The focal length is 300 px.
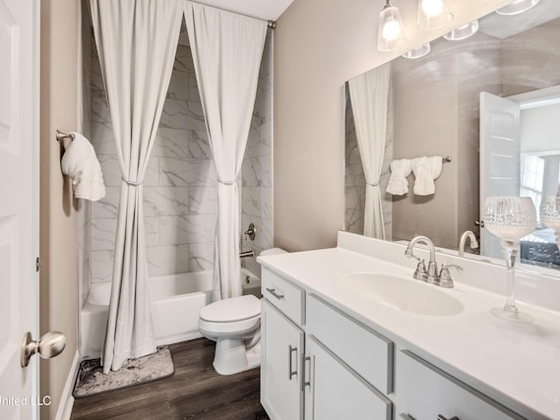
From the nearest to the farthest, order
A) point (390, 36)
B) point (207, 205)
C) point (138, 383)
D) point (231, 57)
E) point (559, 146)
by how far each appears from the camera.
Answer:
point (559, 146) < point (390, 36) < point (138, 383) < point (231, 57) < point (207, 205)

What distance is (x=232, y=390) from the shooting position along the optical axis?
1.79 meters

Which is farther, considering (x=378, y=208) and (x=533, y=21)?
(x=378, y=208)

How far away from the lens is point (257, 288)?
8.80 ft

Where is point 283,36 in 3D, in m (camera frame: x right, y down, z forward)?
(0.03, -1.44, 2.49)

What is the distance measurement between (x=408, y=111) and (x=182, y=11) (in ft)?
6.16

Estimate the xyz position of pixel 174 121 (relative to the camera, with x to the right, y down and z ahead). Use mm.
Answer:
(-1071, -901, 3034)

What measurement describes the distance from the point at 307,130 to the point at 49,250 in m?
1.68

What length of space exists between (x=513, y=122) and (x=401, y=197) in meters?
0.55

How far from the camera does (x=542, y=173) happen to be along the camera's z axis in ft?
3.12

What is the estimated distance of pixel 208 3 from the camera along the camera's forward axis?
230cm

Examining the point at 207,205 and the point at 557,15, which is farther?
the point at 207,205

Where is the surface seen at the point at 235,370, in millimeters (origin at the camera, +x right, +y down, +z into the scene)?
(-292, 1059, 1966)

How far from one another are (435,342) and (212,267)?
2806 millimetres

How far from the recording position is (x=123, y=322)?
6.64 ft

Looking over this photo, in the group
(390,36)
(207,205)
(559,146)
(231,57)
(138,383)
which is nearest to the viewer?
(559,146)

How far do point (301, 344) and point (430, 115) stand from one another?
1132 mm

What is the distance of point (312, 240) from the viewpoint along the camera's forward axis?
216 centimetres

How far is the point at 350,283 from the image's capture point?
126 centimetres

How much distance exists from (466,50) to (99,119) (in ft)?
9.30

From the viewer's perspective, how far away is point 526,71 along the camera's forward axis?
997mm

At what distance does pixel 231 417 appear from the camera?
1.58m

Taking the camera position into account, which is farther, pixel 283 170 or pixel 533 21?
pixel 283 170
